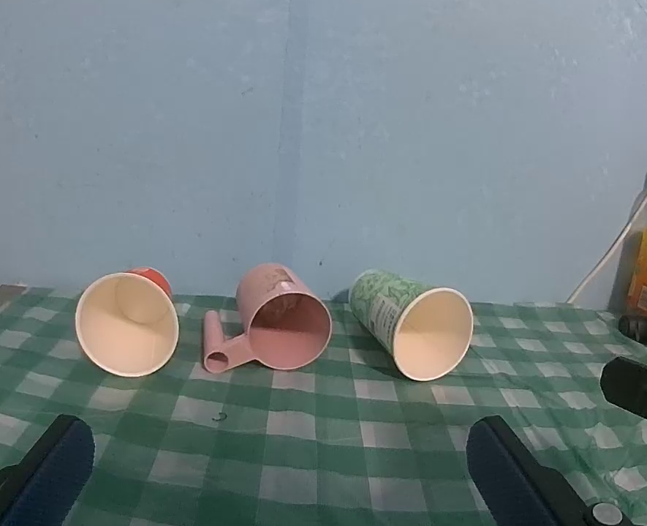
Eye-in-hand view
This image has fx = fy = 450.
farther item, the point at (337, 231) vs the point at (67, 327) ... The point at (337, 231).
the pink handled mug near (281, 325) → the point at (172, 125) length ... 10 in.
point-to-point distance the green checked table near (281, 489)–the point at (67, 327) ... 11 in.
more distant: the pink handled mug near (281, 325) or the green checked table near (281, 489) ... The pink handled mug.
lens-to-red paper cup near (128, 324) distance ... 15 in.
